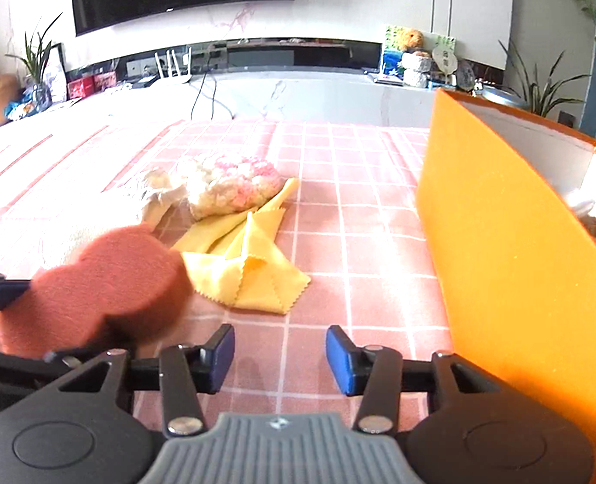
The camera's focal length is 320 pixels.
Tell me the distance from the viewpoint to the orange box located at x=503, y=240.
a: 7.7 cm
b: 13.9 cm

b: 13.9 cm

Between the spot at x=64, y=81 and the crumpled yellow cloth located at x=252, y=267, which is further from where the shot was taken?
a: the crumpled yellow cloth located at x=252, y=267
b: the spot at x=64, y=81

b: the spot at x=64, y=81

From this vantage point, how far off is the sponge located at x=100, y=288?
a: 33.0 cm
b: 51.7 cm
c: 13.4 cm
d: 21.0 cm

c: 13.4 cm

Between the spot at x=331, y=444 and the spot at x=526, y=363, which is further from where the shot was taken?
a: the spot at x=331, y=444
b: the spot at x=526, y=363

b: the spot at x=526, y=363

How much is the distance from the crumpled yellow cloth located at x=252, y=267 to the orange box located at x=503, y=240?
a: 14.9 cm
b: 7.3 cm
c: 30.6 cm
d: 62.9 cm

a: 14.9 cm

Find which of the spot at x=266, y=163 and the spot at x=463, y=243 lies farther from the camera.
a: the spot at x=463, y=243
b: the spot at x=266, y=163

b: the spot at x=266, y=163

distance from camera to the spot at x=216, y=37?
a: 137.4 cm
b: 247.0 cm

a: 137.4 cm

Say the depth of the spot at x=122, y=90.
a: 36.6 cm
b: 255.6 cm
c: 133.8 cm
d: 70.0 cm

c: 133.8 cm

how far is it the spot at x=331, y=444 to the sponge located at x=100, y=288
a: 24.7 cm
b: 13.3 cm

b: 13.3 cm

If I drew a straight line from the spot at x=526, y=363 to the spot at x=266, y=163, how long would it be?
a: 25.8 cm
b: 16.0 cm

a: 25.8 cm

